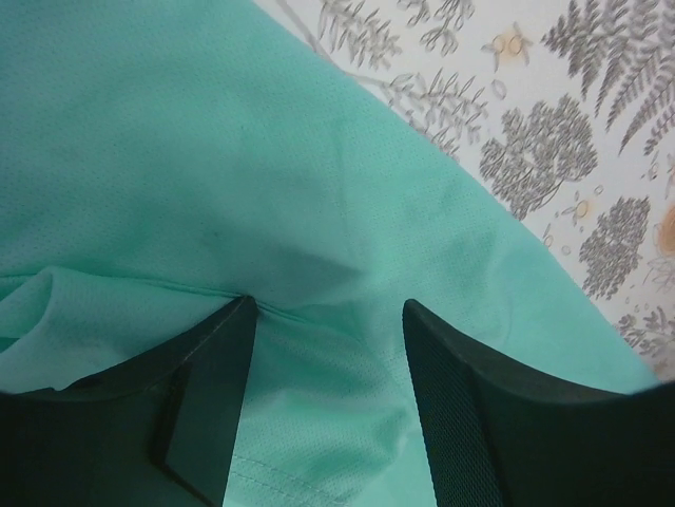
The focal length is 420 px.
**How far is it, along the gripper's heading, from the fingertips to the cloth at (x=193, y=164)?
a: 0.8 in b: 1.6 in**
a: 0.8 in

**Work out how far left or right the cloth at (x=193, y=164) is from the claw.
a: left 1.6 in b: right 1.6 in**
a: left 1.6 in

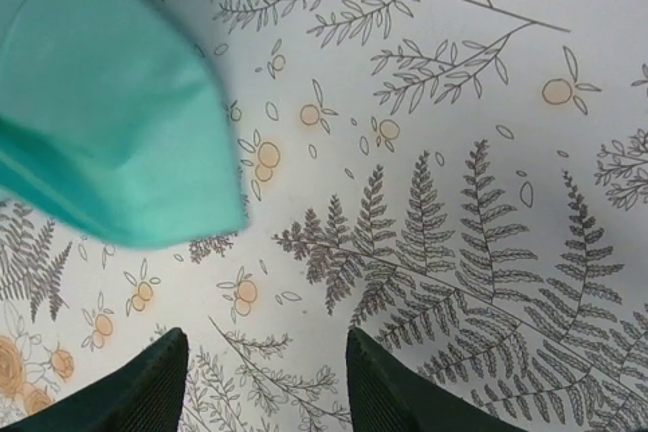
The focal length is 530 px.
**How far is it, along the gripper's heading, from the fingertips to the floral cloth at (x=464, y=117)?
a: 5.6 in b: 3.1 in**
b: 3.1 in

**Work out how far left or right the floral cloth is from the claw.
a: left 2.7 in b: right 2.7 in**
b: right 2.7 in

